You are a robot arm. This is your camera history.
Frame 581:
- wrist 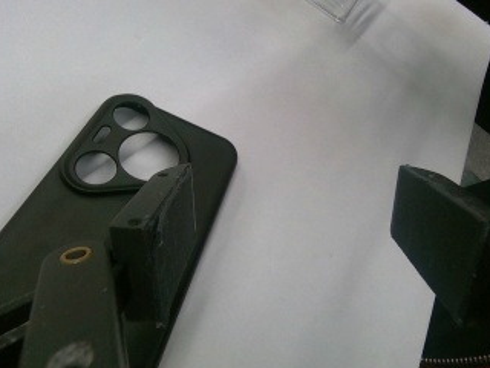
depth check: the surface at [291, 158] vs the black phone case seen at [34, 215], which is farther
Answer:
The surface at [291, 158].
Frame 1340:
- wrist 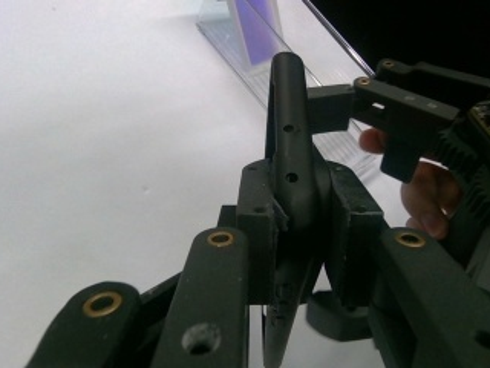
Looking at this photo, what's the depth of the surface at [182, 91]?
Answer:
33.4 centimetres.
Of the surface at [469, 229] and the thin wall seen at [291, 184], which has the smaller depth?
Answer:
The thin wall seen at [291, 184].
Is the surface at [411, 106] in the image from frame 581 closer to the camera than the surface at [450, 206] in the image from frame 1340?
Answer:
No.
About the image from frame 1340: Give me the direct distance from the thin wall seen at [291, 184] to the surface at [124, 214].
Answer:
20.1 centimetres.
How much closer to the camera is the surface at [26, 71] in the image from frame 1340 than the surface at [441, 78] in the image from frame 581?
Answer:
4.9 centimetres.
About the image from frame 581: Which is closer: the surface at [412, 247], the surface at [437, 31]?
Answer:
The surface at [412, 247].
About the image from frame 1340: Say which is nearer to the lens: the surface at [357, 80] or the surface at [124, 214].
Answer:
The surface at [357, 80].
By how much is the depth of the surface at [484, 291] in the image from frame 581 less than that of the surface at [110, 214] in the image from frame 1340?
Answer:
17.8 centimetres.
